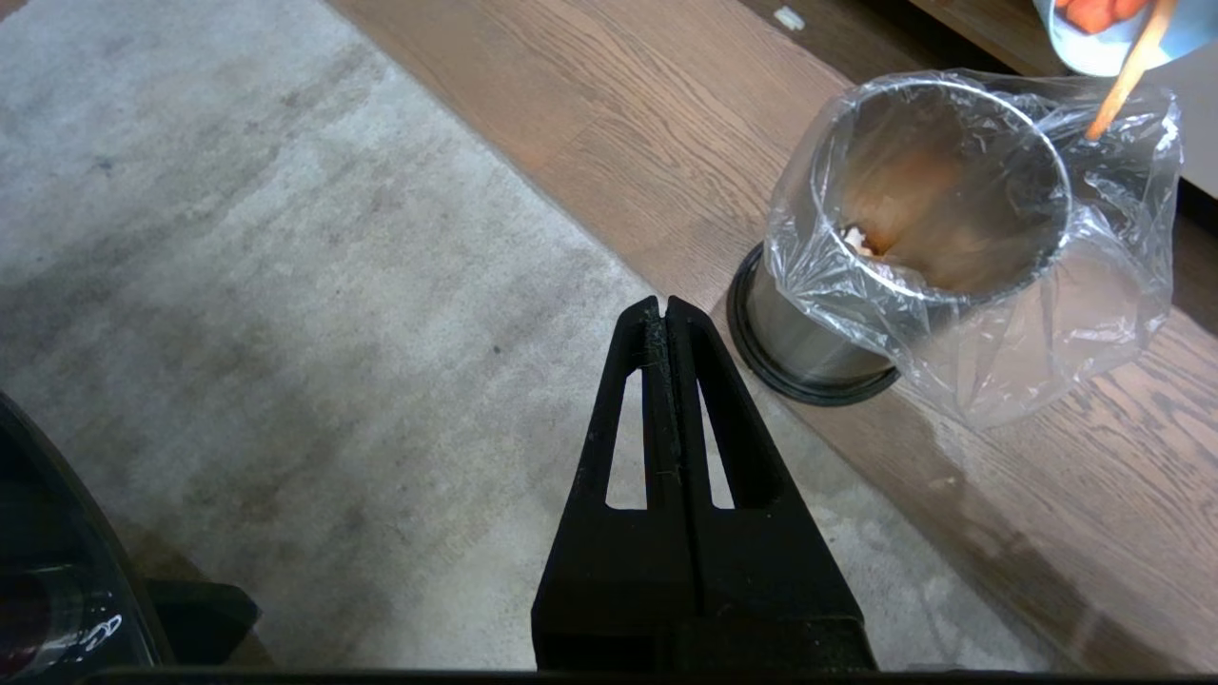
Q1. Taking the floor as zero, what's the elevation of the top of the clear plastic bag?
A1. about 0.36 m

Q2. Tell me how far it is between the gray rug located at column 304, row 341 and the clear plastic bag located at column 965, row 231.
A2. about 0.76 m

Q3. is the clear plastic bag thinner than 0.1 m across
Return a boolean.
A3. false

